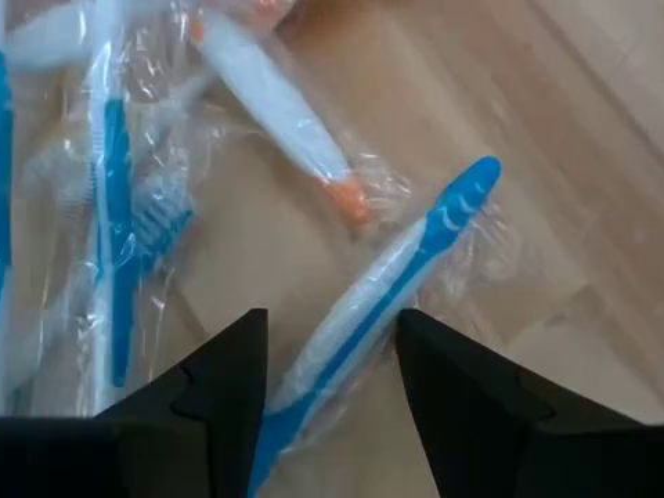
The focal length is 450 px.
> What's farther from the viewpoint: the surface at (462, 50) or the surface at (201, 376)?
The surface at (462, 50)
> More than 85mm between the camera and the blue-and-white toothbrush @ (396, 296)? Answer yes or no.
Yes
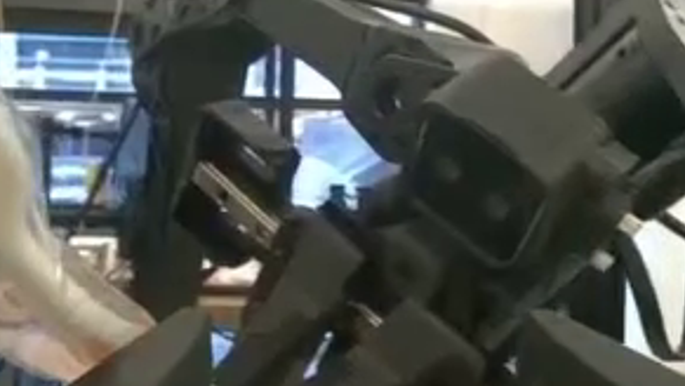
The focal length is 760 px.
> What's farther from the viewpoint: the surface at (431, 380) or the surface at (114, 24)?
The surface at (114, 24)
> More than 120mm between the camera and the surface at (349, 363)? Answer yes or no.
Yes
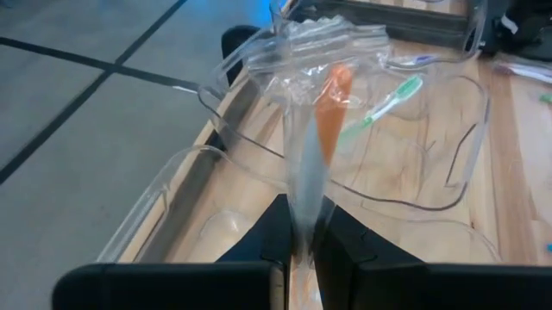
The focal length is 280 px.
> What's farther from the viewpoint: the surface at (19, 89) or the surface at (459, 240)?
The surface at (19, 89)
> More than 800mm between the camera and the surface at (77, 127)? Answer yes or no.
Yes
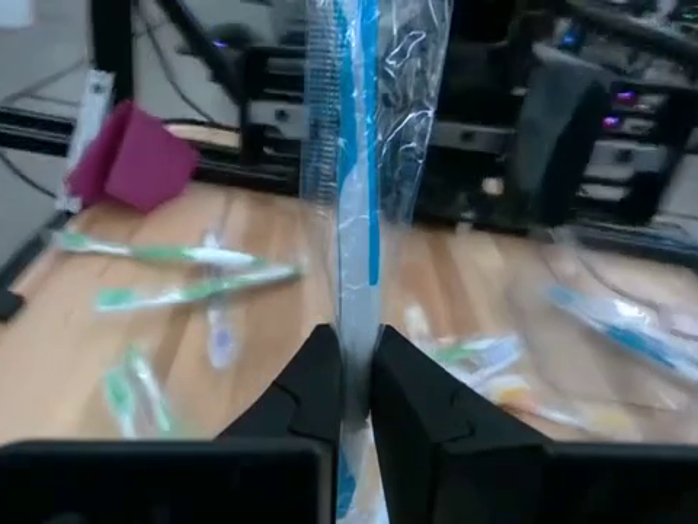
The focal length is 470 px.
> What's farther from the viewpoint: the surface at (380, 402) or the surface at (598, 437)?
The surface at (598, 437)
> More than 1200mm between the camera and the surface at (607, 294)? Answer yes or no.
No
